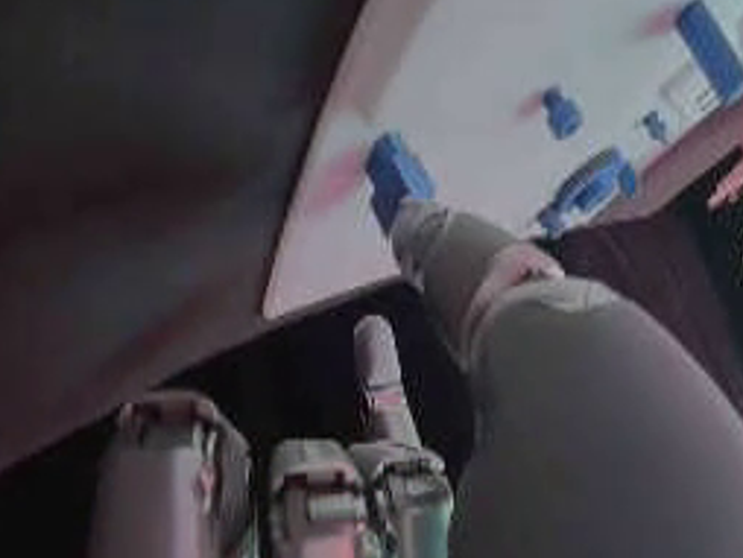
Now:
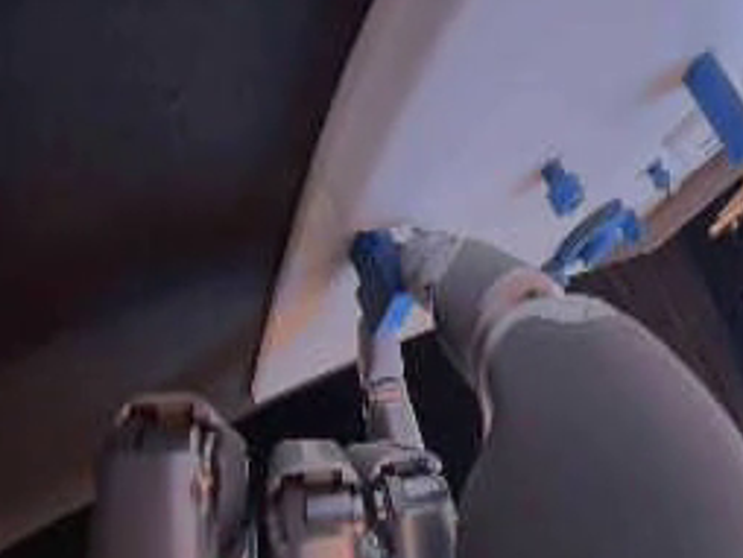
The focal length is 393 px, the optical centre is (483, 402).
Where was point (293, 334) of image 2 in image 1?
[306, 256]
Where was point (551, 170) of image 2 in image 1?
[551, 95]
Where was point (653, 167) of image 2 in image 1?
[649, 118]
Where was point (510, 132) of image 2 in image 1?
[514, 57]
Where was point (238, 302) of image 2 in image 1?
[255, 211]
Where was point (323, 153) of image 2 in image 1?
[346, 64]
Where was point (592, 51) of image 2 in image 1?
out of view
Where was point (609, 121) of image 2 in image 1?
[606, 58]
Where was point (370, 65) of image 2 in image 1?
out of view
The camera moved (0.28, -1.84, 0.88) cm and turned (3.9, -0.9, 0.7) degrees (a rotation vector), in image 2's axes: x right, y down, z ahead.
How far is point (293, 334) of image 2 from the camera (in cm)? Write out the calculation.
Same point in image 1: (306, 256)
Lens distortion: too large to triangulate
Depth ≈ 14.9 cm
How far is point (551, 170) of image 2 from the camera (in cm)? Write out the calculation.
Same point in image 1: (551, 95)
Lens distortion: too large to triangulate
Depth ≈ 13.1 cm
